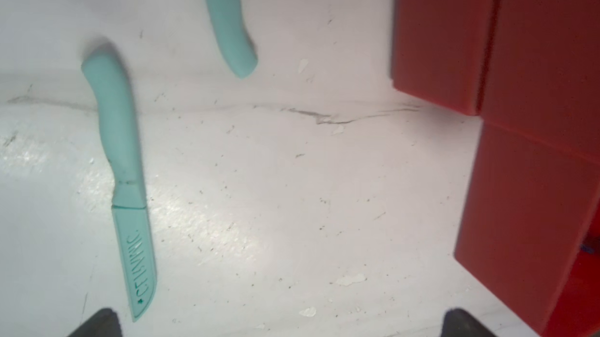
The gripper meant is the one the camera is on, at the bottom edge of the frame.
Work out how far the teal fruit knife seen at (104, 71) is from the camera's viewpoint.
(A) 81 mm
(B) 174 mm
(B) 174 mm
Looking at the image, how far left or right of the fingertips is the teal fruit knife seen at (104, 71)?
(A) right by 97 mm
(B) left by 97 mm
(B) left by 97 mm
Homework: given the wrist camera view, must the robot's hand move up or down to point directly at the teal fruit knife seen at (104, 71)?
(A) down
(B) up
(B) up
